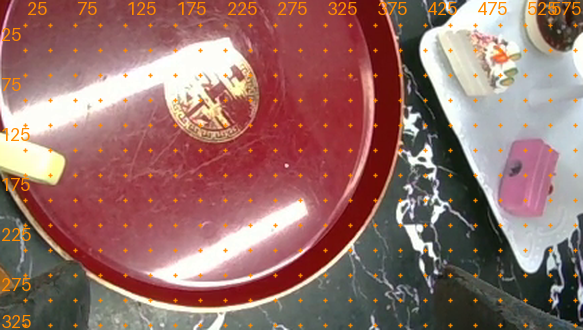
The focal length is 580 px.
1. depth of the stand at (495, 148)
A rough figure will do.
54 centimetres, roughly.
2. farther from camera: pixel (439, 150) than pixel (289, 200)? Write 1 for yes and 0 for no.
1
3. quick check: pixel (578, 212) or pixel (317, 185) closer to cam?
pixel (317, 185)
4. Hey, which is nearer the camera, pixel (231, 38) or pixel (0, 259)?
I'd say pixel (0, 259).
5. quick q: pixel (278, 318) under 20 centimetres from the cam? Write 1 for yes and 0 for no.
0
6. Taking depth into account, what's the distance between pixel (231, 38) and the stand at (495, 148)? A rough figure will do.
My estimate is 27 centimetres.
